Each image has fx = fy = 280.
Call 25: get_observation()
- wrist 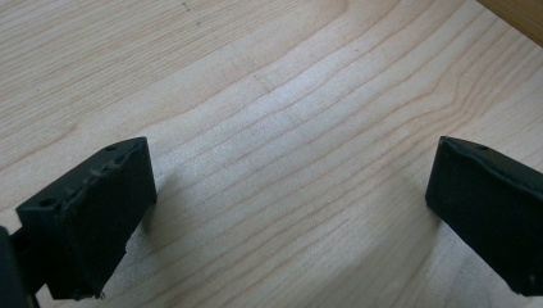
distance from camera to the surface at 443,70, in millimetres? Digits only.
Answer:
116
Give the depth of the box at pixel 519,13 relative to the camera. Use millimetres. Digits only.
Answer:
122
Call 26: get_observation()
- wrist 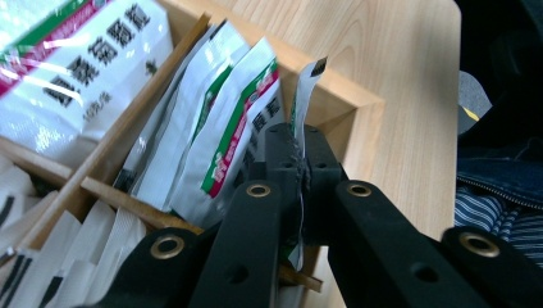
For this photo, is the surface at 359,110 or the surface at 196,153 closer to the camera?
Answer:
surface at 196,153
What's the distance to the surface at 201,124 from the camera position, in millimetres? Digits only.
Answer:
84
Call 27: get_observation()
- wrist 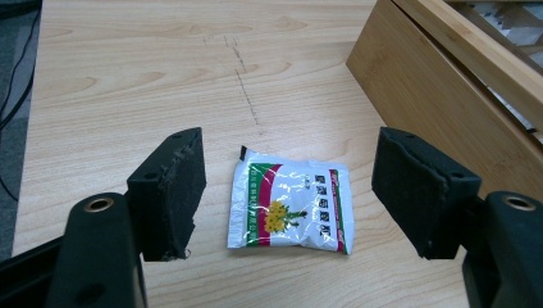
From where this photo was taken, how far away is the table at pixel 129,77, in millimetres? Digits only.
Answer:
221
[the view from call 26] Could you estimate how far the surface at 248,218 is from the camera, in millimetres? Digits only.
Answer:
64
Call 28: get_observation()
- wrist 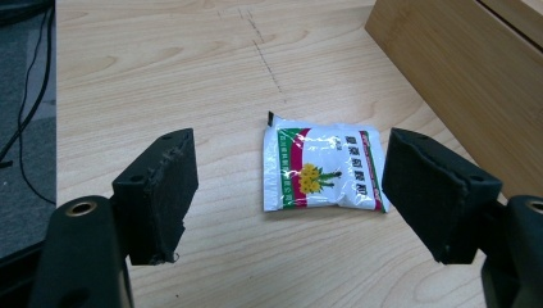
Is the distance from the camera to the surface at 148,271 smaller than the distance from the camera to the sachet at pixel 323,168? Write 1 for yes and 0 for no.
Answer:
1
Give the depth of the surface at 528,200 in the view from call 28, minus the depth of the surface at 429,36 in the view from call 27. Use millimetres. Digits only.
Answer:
-131
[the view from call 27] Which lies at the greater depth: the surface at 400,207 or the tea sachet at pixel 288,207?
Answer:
tea sachet at pixel 288,207
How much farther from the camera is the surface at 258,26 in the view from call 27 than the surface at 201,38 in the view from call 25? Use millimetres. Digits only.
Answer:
172
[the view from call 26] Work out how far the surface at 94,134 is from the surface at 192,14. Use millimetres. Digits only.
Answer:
55
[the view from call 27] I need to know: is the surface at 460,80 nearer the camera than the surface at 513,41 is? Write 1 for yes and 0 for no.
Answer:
1
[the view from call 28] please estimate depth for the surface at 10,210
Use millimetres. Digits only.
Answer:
762
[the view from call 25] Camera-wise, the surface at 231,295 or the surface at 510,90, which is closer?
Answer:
surface at 231,295
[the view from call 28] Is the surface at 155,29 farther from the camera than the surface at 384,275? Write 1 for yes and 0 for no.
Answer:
1
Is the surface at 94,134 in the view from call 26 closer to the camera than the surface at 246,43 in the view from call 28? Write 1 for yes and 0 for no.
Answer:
1
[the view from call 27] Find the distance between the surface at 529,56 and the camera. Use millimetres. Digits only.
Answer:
208
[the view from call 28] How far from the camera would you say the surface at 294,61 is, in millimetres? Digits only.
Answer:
236
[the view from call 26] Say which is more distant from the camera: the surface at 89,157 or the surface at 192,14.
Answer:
surface at 192,14
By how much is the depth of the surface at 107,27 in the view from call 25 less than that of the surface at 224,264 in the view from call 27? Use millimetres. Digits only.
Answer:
36
